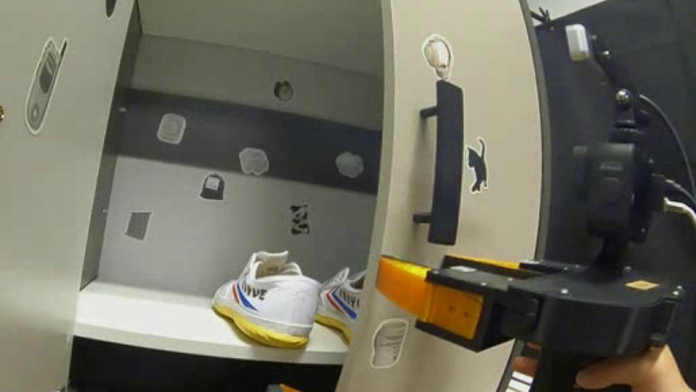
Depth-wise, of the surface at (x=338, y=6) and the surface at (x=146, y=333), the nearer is the surface at (x=146, y=333).
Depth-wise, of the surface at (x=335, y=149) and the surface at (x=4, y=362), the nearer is the surface at (x=4, y=362).
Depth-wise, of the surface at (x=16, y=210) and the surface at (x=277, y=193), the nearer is the surface at (x=16, y=210).
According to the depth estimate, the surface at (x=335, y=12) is 54.9 cm from the camera.
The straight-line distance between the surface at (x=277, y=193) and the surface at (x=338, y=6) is 34.0 cm.
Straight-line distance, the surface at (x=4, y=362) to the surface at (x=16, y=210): 9.1 cm.
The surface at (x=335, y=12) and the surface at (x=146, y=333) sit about 50.2 cm from each other.
